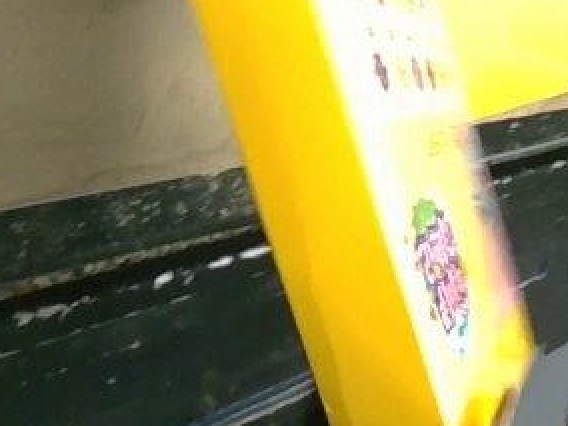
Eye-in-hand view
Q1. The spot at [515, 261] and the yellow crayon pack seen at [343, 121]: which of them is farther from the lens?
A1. spot at [515, 261]

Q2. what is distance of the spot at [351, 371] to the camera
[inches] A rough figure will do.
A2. 5

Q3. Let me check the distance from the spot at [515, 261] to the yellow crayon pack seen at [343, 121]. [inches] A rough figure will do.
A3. 12

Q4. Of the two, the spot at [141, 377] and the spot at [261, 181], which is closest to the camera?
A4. spot at [261, 181]

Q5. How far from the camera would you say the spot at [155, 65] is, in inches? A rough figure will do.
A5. 10

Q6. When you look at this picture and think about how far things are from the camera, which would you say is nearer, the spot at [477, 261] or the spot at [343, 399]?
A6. spot at [343, 399]

